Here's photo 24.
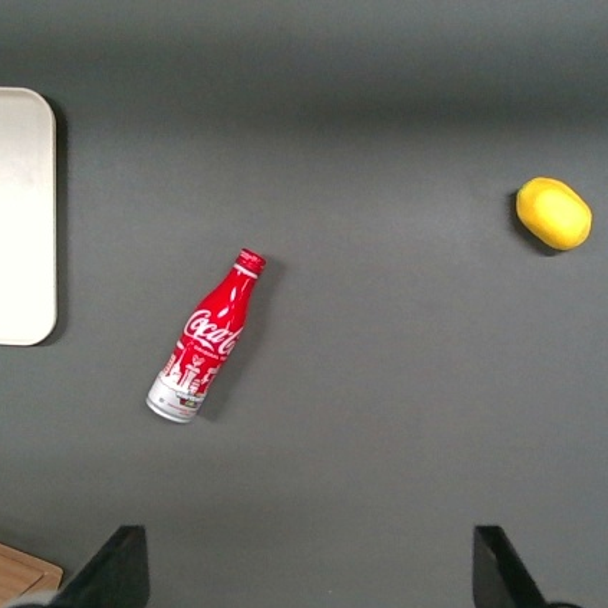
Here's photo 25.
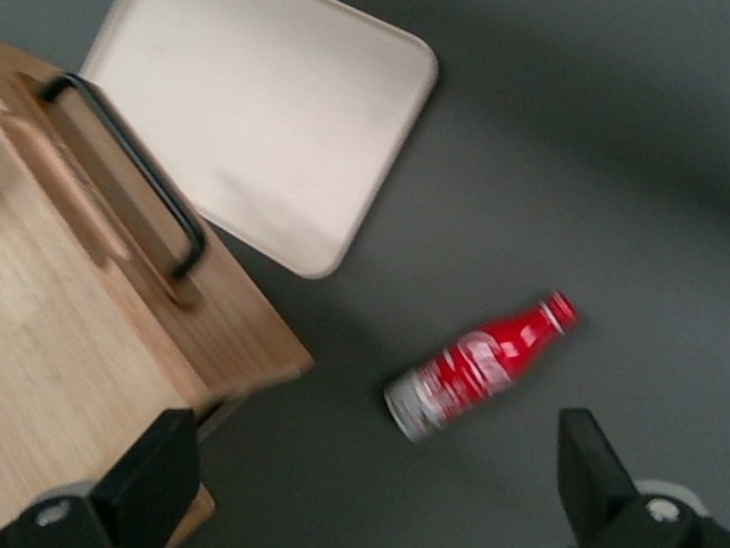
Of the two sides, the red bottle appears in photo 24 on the left.
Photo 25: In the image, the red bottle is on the right.
